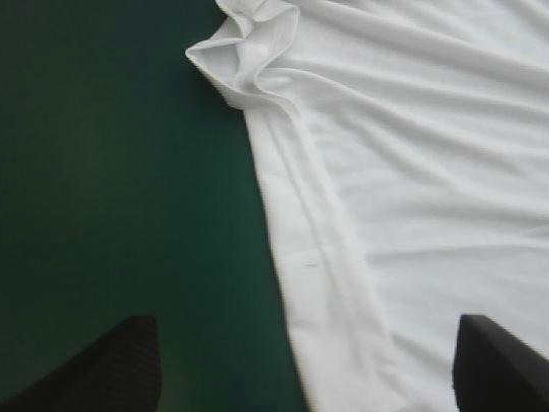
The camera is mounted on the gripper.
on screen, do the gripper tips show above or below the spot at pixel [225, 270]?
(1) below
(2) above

(1)

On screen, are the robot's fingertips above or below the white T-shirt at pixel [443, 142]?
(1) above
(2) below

(2)

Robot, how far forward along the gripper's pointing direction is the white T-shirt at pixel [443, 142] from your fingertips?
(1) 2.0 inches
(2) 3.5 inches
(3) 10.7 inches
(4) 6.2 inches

(3)

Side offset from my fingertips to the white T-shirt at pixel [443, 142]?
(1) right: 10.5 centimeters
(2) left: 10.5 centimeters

(1)

